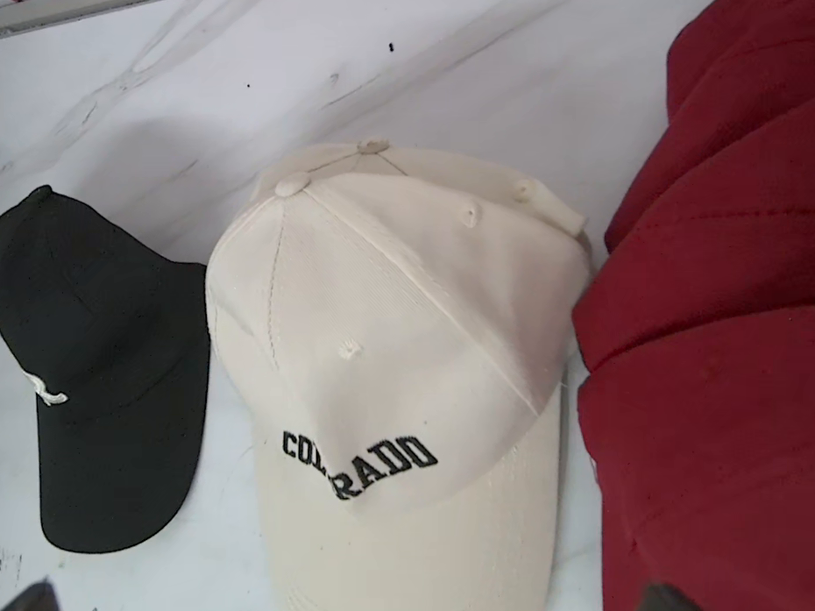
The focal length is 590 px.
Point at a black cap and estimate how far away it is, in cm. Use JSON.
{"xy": [95, 304], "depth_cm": 33.3}
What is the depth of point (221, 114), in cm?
40.7
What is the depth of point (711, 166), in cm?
18.3
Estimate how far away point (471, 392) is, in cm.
22.4
